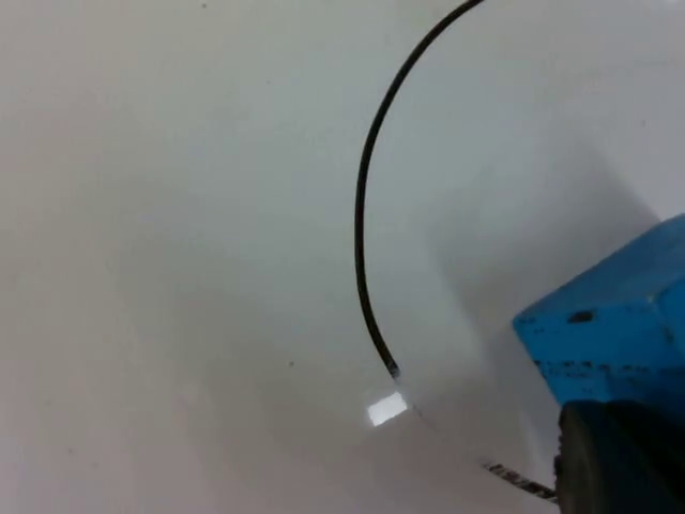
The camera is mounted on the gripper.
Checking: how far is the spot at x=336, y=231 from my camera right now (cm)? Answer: Close to 15.1 cm.
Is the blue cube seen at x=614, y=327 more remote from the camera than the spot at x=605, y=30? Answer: no
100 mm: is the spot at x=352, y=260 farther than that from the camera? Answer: yes
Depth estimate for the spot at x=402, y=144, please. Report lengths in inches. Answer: The spot at x=402, y=144 sits about 6.2 in away.
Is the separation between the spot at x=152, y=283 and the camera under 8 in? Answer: yes
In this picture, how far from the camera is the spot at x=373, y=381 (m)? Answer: Close to 0.147 m.
